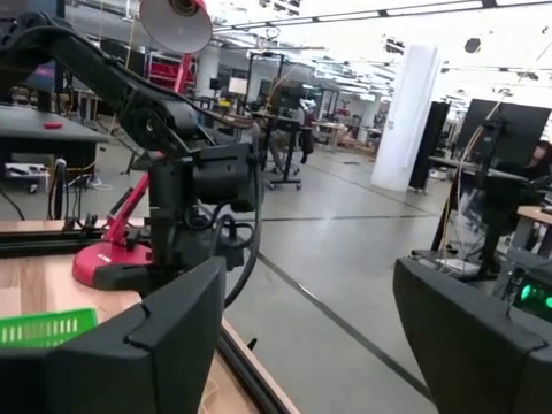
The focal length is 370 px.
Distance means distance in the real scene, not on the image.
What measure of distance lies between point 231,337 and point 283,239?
9.860ft

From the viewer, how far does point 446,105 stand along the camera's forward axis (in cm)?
551.5

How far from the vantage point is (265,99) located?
5307 mm

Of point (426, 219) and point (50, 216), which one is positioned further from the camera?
point (426, 219)

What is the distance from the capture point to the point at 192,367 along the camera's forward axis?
0.078 metres

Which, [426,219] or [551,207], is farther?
[426,219]

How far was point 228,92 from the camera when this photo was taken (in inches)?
216.36

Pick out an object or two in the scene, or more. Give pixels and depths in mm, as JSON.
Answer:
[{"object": "person", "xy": [538, 161], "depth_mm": 2782}]

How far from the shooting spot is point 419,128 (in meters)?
5.519

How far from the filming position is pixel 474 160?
9.759 ft

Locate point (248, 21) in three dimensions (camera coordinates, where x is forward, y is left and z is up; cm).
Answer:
(550.3, 39.9, 273.8)

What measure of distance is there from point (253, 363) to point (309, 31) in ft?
19.109

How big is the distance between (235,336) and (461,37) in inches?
234.60

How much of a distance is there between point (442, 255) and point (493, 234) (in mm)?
500

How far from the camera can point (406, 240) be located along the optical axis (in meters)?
4.201

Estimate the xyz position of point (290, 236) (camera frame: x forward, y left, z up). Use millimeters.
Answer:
(3635, -139, -285)

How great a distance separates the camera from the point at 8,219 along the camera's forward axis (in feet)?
8.832

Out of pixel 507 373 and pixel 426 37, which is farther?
pixel 426 37
